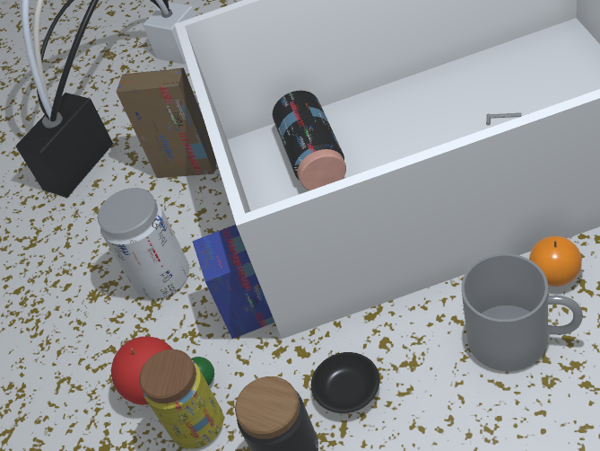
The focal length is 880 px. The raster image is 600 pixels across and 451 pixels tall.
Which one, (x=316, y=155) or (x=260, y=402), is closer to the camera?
(x=260, y=402)

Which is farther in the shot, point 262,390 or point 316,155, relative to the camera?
point 316,155

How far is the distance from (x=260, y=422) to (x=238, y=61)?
566mm

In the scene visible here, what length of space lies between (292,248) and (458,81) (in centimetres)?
49.3

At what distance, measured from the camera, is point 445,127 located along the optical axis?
1273mm

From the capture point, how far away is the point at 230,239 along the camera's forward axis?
1.054 metres

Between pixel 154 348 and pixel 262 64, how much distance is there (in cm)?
46.1

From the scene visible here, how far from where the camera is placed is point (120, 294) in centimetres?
119.8

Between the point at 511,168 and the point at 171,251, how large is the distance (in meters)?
0.442

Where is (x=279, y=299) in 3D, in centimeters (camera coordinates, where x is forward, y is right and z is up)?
(103.9, -2.4, -8.8)

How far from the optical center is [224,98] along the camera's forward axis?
129.7 centimetres

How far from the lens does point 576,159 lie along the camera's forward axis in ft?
3.292

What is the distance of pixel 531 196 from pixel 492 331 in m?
0.180

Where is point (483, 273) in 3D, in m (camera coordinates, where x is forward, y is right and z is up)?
(1.002, 0.210, -0.055)

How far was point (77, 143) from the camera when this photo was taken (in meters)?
1.335

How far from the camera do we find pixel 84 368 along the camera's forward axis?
112.8 cm

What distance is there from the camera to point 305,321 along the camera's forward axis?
1.082 m

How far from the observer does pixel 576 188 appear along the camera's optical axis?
1040 mm

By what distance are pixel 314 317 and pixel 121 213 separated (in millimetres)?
274

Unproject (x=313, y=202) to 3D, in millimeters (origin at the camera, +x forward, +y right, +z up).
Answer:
(939, 14, 24)
